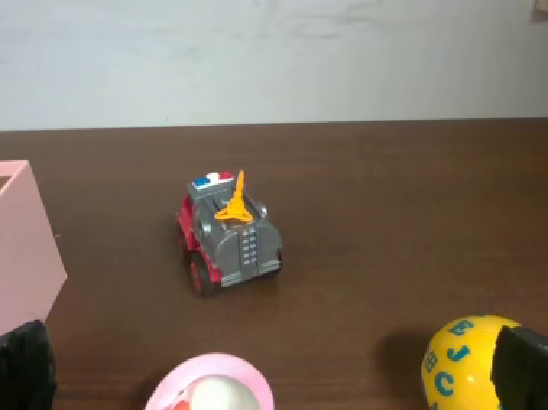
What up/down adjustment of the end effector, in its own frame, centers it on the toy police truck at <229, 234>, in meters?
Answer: 0.094 m down
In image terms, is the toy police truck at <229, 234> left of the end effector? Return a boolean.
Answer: True
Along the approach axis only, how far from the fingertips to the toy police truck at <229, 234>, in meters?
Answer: Approx. 0.196 m
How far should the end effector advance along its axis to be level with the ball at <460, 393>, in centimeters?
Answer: Approx. 9.0 cm
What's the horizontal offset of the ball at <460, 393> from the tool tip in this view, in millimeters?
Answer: 88 mm right
